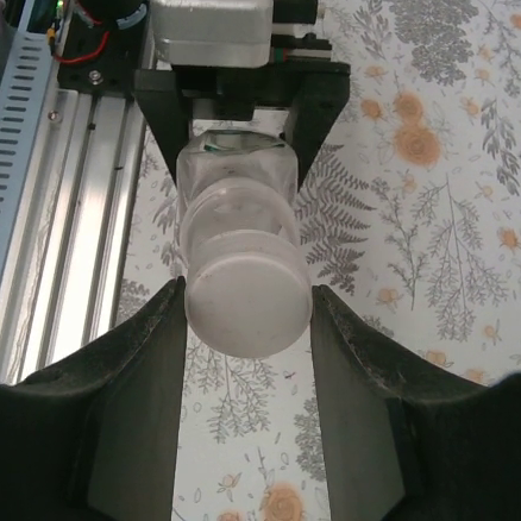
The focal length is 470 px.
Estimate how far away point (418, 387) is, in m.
0.070
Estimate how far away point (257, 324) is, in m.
0.142
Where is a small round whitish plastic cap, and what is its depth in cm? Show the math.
Pixel: (248, 289)
Opposite edges: (249, 231), (249, 357)
Size in pixels = 357 - 231 = 126 px
Real size ~ 4.0 cm
Distance from the camera = focal length * real size / size in pixels = 470 * 4.0 / 126 = 14.9 cm
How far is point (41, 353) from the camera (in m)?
0.350
